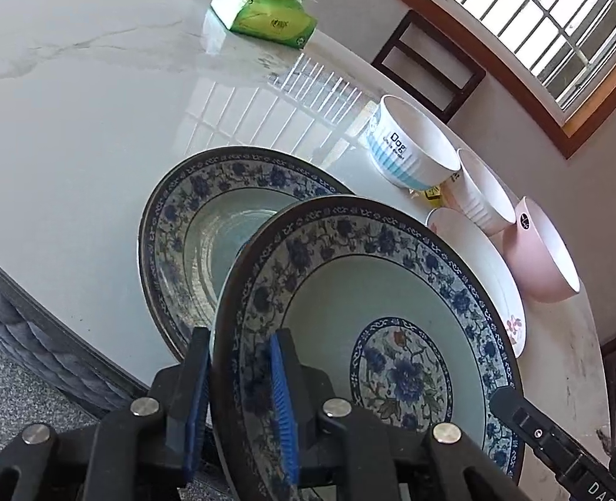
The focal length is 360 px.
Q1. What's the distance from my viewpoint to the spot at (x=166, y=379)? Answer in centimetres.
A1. 8.8cm

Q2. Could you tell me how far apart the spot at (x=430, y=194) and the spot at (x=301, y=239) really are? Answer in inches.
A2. 12.4in

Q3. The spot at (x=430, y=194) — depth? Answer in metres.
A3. 0.431m

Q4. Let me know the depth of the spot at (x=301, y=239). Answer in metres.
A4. 0.167m

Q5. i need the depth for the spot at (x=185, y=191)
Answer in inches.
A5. 7.9in

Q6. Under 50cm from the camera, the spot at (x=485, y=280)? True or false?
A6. True

